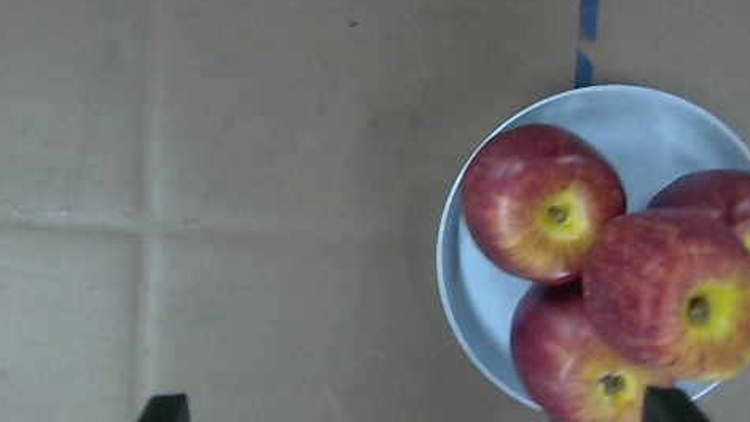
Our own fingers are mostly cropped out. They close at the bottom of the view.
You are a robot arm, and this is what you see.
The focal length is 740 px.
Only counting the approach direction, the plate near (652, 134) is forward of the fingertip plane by 24 cm.
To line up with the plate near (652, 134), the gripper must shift right.
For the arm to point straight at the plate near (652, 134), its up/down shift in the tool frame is 4 cm up.
